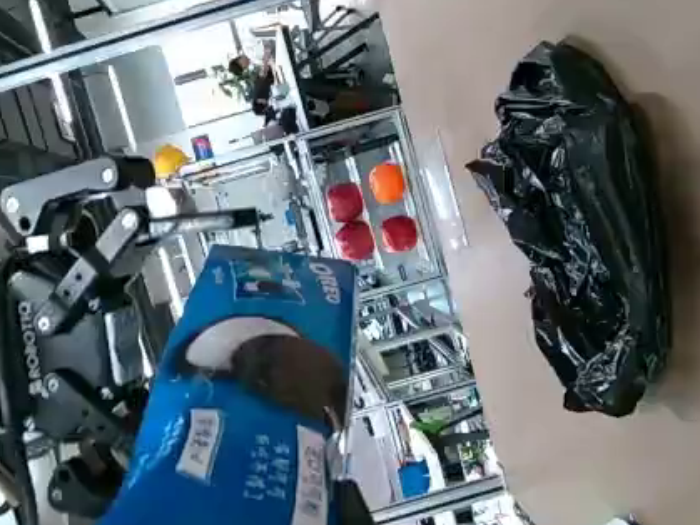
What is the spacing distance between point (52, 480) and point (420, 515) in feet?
4.550

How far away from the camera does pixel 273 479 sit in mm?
128

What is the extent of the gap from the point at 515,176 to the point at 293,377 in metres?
0.653

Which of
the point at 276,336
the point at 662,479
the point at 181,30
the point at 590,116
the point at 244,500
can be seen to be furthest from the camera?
the point at 181,30

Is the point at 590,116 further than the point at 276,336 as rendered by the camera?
Yes

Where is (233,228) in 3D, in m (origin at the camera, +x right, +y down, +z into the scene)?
(-0.046, -0.013, 0.253)

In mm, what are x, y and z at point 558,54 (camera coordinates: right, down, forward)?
(193, -194, 628)

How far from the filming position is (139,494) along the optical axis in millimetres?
117

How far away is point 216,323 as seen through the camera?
0.602 feet

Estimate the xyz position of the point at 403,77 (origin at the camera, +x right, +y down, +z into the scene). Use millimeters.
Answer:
(105, -374, 1336)

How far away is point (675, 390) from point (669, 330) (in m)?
0.072

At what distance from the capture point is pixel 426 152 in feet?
4.362

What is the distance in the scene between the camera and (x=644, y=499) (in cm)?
79.9

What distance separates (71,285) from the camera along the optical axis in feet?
0.824

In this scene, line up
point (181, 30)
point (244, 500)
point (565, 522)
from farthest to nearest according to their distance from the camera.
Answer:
point (181, 30)
point (565, 522)
point (244, 500)

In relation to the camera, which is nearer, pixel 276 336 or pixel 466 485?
pixel 276 336

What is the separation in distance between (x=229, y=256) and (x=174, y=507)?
0.115 metres

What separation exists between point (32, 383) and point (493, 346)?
108.6cm

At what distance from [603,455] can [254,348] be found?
0.825 metres

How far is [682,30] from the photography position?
1.675ft

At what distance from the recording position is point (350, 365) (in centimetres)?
18.5

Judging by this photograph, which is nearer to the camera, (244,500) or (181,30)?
(244,500)

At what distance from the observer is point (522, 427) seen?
48.03 inches
